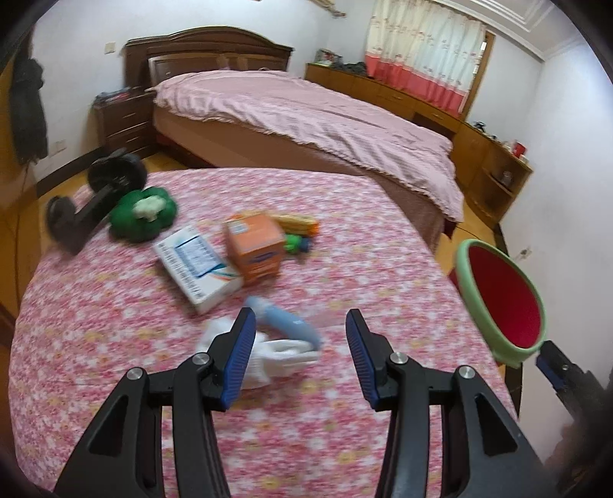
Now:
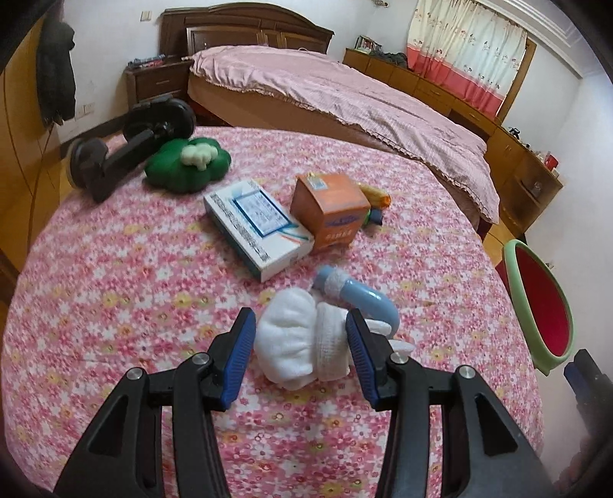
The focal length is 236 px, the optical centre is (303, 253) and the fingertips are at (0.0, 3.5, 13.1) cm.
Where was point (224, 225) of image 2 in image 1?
[170, 270]
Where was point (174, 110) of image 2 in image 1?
[127, 164]
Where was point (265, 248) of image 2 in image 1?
[200, 287]
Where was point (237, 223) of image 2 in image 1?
[179, 267]
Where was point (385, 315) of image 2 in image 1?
[304, 335]
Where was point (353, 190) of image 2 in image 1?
[270, 229]
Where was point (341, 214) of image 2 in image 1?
[257, 253]
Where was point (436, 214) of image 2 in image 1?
[375, 230]
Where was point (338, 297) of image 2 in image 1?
[263, 322]
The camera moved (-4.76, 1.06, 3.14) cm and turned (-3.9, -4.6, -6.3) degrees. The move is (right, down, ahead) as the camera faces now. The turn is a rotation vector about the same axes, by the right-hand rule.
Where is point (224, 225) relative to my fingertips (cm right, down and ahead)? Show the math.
In image 1: (170, 270)
Lens distortion: too large to triangulate
Estimated depth: about 16.8 cm
Right of the camera: about -5.9 cm
Down from the camera: about -2.0 cm
Offset = (right, down, depth) - fingertips = (-5.9, -2.0, 16.8) - (0.0, 3.5, 13.1) = (-5.9, -5.5, 3.7) cm
Would the fingertips close on that exact spot? no
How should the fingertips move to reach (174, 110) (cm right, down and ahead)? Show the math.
In image 1: (127, 164)
Lens distortion: too large to triangulate
Estimated depth: about 21.1 cm
Right of the camera: about -15.4 cm
Down from the camera: about -17.0 cm
Offset = (right, down, depth) - fingertips = (-15.4, -17.0, 21.1) - (0.0, 3.5, 13.1) = (-15.4, -20.5, 8.0) cm
Would the fingertips close on that exact spot? no
